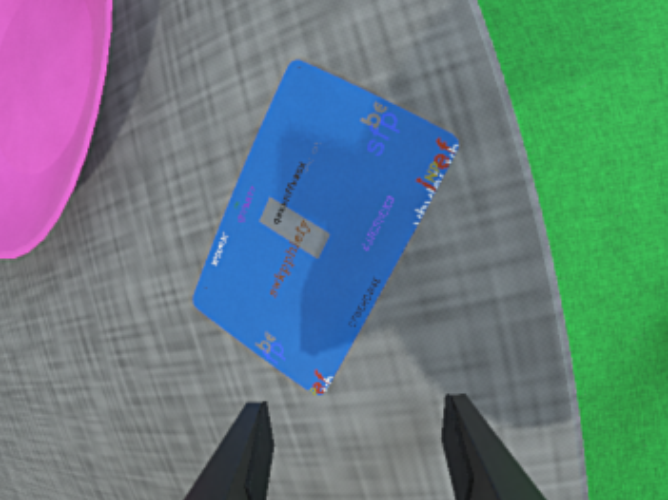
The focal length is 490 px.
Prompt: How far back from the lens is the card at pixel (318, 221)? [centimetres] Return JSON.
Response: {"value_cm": 13.6}

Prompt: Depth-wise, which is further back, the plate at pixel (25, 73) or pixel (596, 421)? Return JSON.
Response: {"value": "pixel (596, 421)"}

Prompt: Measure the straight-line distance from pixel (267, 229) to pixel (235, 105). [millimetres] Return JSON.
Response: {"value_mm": 39}

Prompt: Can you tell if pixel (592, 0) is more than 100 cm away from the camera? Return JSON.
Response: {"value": false}

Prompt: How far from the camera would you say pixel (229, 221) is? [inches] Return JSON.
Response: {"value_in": 5.8}

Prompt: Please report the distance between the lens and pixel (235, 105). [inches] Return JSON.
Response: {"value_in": 5.6}

